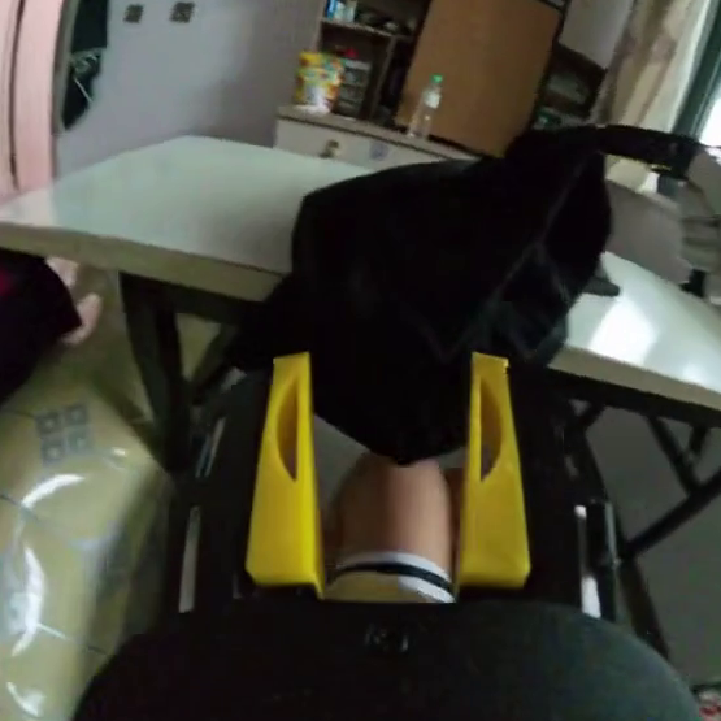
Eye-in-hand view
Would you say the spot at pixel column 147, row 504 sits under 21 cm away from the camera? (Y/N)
N
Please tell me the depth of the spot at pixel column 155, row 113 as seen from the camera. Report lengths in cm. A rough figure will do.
145 cm
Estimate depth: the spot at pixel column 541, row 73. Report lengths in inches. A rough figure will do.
42 in
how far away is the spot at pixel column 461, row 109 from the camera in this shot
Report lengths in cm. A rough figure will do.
116 cm
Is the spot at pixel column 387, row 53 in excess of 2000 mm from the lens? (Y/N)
N
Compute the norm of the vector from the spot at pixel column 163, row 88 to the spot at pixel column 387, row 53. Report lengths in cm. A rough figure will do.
114 cm
